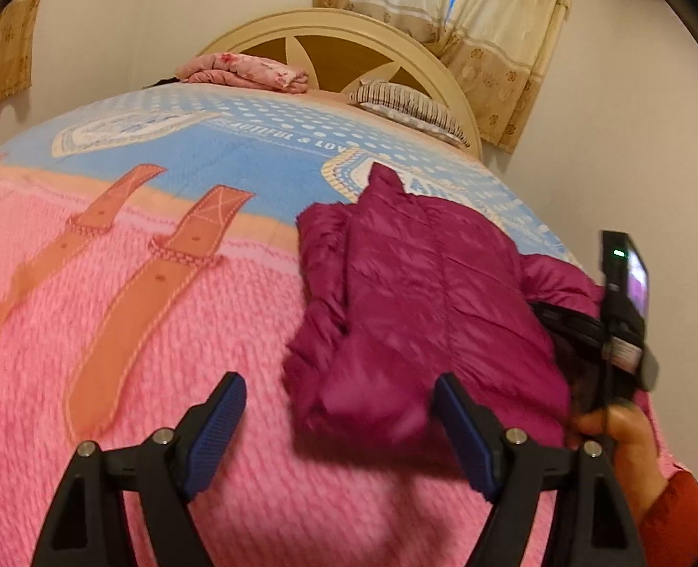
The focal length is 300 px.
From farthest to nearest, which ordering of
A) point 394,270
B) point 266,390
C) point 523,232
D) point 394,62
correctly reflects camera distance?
point 394,62
point 523,232
point 394,270
point 266,390

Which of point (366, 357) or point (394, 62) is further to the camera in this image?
point (394, 62)

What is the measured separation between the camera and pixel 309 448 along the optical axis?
12.7 cm

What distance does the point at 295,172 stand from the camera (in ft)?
1.237

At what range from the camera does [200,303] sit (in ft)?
0.561

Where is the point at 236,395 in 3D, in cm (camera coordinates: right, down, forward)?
(-4.4, 4.4, 10.3)

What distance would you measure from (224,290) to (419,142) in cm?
99.0

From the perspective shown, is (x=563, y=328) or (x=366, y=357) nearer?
(x=366, y=357)

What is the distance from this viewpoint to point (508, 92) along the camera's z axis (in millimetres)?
1322

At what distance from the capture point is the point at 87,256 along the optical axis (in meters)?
0.161

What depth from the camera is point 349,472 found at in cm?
12.3

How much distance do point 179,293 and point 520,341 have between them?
0.217 meters

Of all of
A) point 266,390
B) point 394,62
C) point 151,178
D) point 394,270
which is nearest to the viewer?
point 266,390

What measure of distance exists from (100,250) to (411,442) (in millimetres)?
250

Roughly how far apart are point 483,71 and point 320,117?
1.320m

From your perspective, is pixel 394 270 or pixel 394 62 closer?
pixel 394 270

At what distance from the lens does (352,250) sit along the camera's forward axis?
0.593ft

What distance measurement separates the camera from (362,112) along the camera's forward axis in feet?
3.693

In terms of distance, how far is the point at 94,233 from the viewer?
7.03 inches

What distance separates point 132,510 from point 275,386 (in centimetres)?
10.2

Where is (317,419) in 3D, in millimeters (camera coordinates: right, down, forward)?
(-12, 55, 109)

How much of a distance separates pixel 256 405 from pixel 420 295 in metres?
0.107

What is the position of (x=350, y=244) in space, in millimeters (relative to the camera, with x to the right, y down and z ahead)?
(1, -25, 186)
